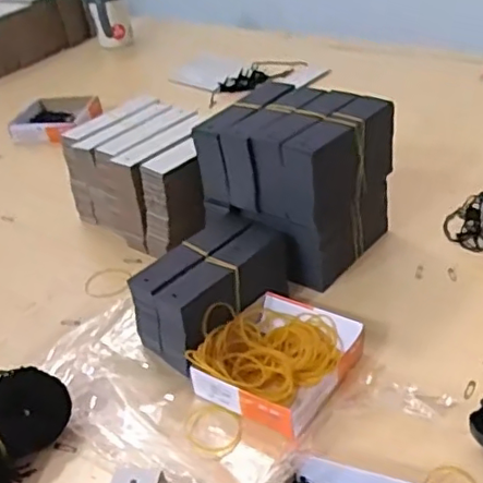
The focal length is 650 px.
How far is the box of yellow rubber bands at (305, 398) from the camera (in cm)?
51.9
